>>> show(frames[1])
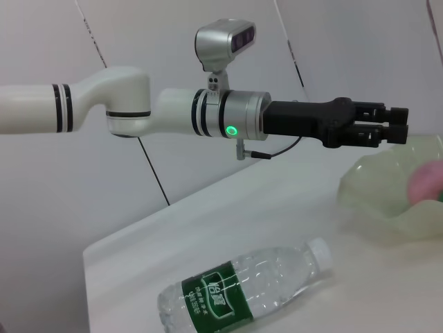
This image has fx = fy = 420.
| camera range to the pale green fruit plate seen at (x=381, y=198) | 0.525 m. |
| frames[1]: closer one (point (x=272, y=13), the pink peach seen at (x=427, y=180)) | The pink peach seen at (x=427, y=180). |
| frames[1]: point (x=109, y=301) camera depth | 0.586 m. |
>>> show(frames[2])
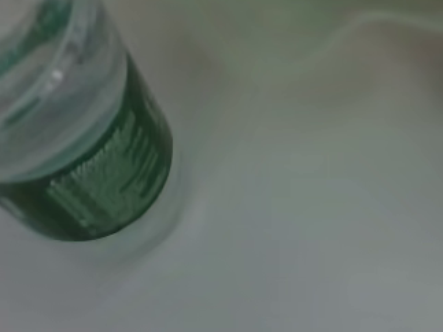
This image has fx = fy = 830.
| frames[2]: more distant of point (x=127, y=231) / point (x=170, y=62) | Point (x=170, y=62). |
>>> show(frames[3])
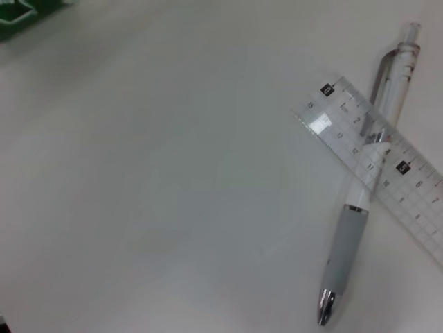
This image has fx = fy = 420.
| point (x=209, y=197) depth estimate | 0.216 m. |
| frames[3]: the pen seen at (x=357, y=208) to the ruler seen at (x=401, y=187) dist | 0.022 m. |
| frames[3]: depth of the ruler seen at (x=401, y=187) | 0.194 m. |
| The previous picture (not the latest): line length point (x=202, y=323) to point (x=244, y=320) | 0.015 m. |
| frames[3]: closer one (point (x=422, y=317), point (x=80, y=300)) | Point (x=422, y=317). |
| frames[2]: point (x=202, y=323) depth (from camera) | 0.281 m. |
